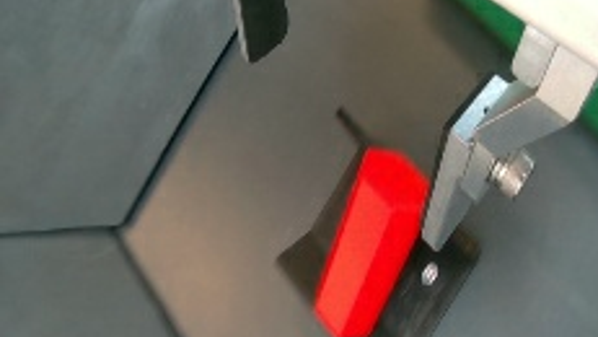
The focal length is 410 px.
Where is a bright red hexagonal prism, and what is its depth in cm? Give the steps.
Position in the image: (368, 247)
Edge pixels: (337, 235), (407, 260)
Apparent size = √((407 − 337)² + (260 − 235)²) = 74 px
Actual size ≈ 4.9 cm
Distance from the camera = focal length × actual size ÷ apparent size = 410 × 4.9 ÷ 74 = 27.1 cm
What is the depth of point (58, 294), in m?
0.39
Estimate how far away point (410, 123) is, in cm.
34.6
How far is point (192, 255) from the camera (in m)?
0.40
